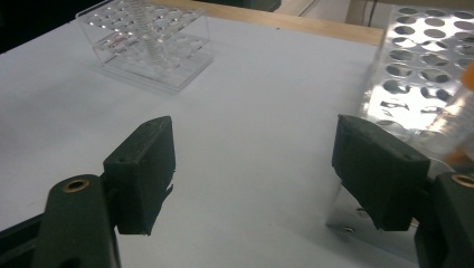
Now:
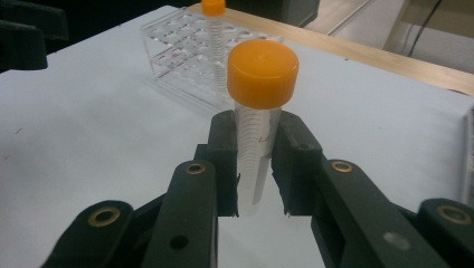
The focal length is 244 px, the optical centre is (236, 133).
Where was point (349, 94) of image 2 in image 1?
[277, 56]
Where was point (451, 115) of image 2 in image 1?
[362, 63]
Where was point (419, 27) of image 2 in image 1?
[372, 3]
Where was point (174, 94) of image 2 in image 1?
[120, 75]
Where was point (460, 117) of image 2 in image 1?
[369, 64]
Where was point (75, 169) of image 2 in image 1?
[25, 146]
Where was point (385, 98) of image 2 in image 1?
[308, 56]
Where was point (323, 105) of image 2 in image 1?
[253, 68]
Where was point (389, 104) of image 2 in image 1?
[311, 60]
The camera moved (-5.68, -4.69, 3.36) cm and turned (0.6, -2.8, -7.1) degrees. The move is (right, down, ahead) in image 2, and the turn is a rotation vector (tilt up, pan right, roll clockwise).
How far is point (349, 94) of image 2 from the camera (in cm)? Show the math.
Match in image 1: (277, 56)
Lens distortion: small
Corrected for the turn = (277, 56) rotated by (-0.6, 2.8, 7.1) degrees = (298, 64)
Disparity in x = 298 - 349 = -51 px
Pixels from centre = 298 - 236 = 62 px
Depth = (focal length * move right - pixels from centre * move ahead) / disparity = (244 * (-5.68) - 62 * 3.36) / (-51) = (-1385.92 - 208.32) / (-51) = -1594.24 / (-51) = 31.3 cm
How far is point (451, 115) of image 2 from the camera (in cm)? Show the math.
Match in image 1: (362, 63)
Lens distortion: small
Corrected for the turn = (362, 63) rotated by (-0.6, 2.8, 7.1) degrees = (385, 81)
Disparity in x = 385 - 451 = -66 px
Pixels from centre = 385 - 236 = 149 px
Depth = (focal length * move right - pixels from centre * move ahead) / disparity = (244 * (-5.68) - 149 * 3.36) / (-66) = (-1385.92 - 500.64) / (-66) = -1886.56 / (-66) = 28.6 cm
